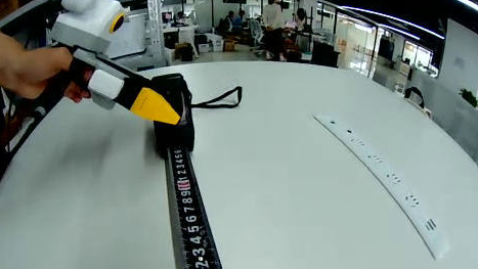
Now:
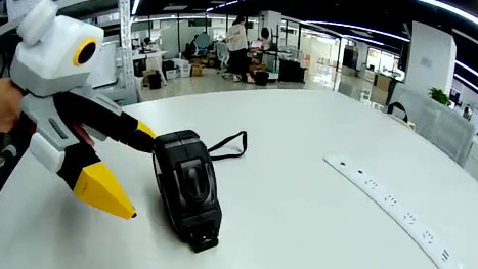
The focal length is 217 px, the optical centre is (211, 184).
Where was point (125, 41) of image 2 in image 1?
[152, 14]
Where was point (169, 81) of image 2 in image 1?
[201, 54]
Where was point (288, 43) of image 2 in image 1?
[323, 26]
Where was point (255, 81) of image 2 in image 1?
[287, 60]
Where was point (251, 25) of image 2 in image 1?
[287, 5]
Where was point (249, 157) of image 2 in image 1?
[242, 108]
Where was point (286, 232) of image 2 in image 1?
[253, 161]
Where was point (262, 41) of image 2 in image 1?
[297, 22]
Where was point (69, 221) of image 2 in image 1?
[83, 147]
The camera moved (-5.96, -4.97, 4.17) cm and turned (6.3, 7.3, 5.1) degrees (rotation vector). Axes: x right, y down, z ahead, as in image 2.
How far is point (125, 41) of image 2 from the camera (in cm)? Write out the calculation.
Same point in image 1: (152, 14)
Lens distortion: too large to triangulate
Depth by eye ≈ 79.9 cm
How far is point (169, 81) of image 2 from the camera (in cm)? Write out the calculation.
Same point in image 1: (201, 54)
Lens distortion: too large to triangulate
Depth by eye ≈ 421.6 cm
